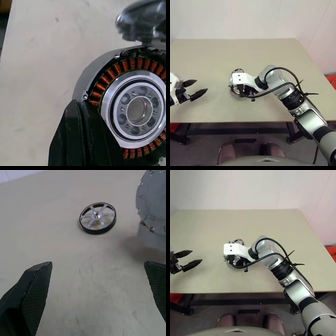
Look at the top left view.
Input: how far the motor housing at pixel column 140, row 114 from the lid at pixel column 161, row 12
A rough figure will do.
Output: I'd say 6 centimetres.
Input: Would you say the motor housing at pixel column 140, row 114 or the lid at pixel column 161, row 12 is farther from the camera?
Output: The motor housing.
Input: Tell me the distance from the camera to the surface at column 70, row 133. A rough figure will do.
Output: Close to 7 centimetres.
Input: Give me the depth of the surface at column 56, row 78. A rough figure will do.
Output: That's 15 centimetres.
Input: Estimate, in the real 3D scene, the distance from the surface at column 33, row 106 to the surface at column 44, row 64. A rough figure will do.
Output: I get 4 centimetres.
